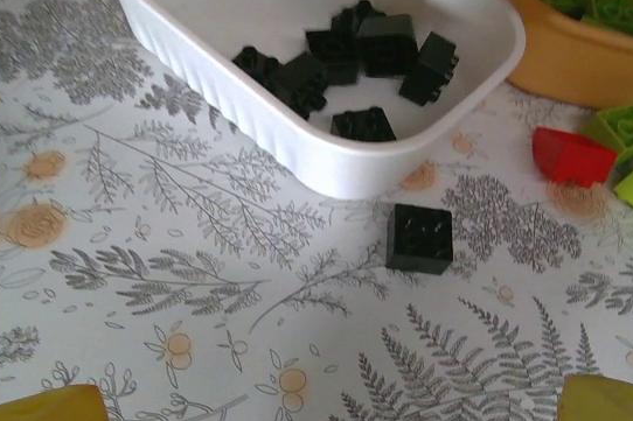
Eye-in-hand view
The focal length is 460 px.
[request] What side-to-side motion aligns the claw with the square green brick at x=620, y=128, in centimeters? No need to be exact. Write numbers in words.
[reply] Right: nineteen centimetres.
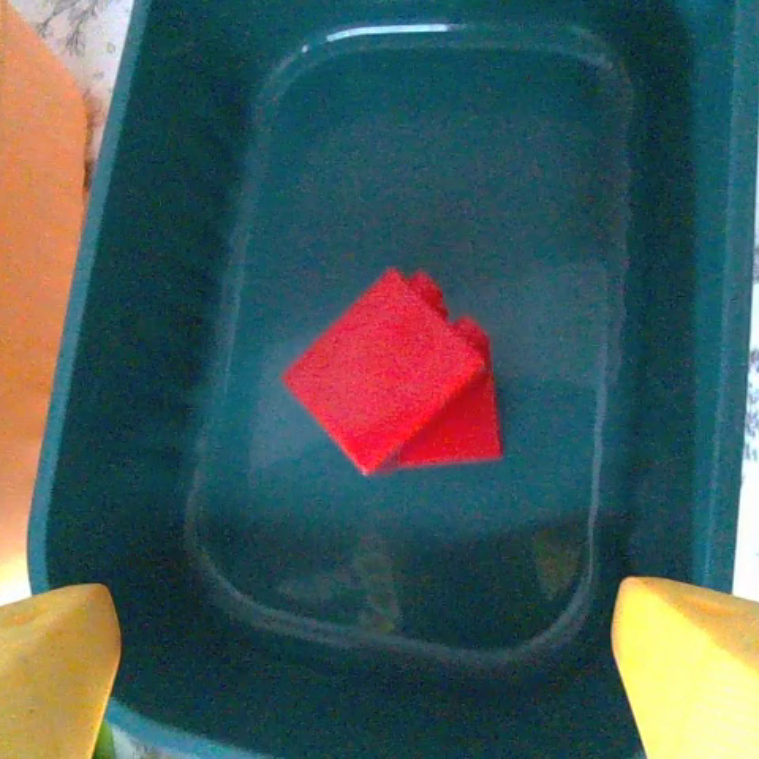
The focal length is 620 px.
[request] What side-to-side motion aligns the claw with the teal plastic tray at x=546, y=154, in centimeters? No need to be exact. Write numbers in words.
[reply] Right: six centimetres.
